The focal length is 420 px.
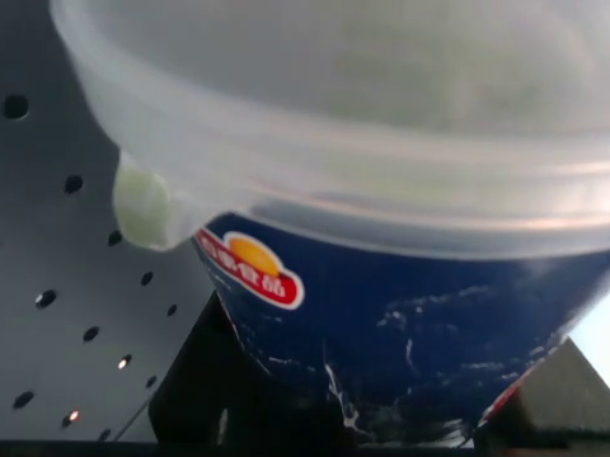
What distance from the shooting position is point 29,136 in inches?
4.25

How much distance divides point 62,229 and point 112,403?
3.32 inches

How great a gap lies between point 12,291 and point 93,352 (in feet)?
0.140

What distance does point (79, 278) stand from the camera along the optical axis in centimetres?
13.6

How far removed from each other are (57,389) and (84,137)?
88 millimetres

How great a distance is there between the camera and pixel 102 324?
151mm

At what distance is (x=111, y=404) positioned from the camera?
0.171 m

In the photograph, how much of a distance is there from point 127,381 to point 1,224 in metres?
0.089

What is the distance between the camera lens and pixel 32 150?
109 mm

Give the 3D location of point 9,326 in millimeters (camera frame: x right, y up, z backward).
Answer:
(-84, -28, -123)

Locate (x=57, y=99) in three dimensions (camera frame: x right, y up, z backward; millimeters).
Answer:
(-63, 33, -110)

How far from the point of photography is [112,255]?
0.471 feet

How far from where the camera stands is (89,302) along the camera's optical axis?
0.143m

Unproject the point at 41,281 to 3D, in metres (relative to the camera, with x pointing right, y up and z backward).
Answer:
(-0.077, -0.016, -0.126)

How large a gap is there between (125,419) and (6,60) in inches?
5.78

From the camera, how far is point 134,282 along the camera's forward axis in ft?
0.512

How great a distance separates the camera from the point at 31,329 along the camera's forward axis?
0.424 feet

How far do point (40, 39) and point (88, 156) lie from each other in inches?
1.24
